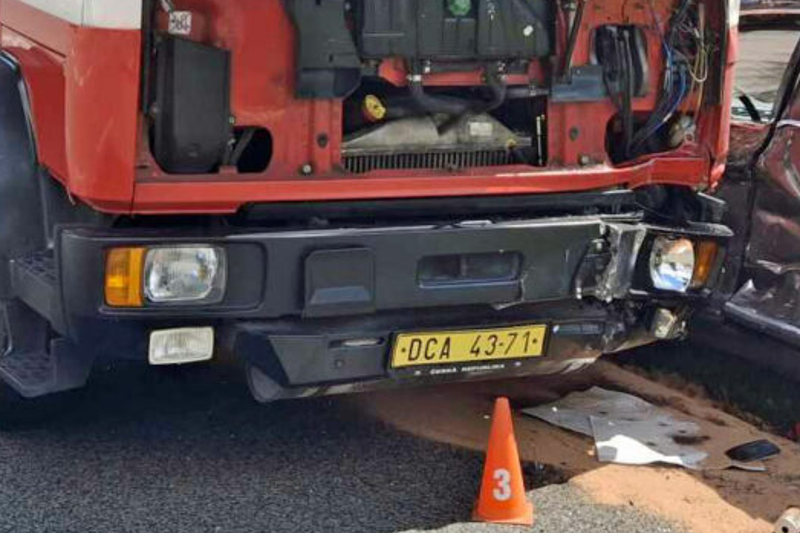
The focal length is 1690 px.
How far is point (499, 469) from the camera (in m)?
5.012
